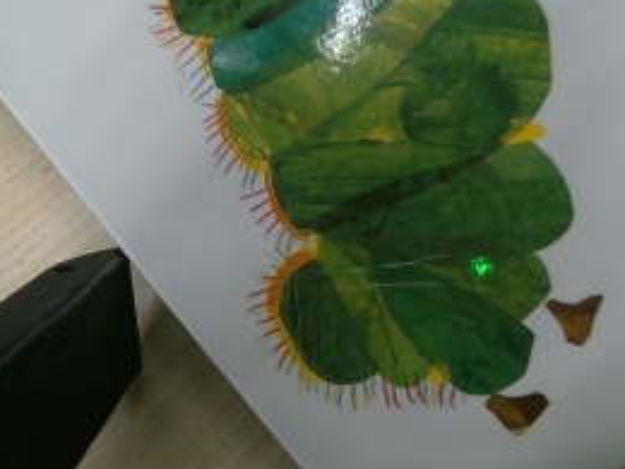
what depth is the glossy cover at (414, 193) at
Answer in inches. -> 2.5 in
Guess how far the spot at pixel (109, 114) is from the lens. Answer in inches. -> 3.5 in
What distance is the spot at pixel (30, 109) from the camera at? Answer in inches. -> 3.8 in
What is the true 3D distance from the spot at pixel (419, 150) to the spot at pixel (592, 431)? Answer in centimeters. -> 4.0 cm
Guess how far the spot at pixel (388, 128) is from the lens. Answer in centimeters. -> 6.5 cm
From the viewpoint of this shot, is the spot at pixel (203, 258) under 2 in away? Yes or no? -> No
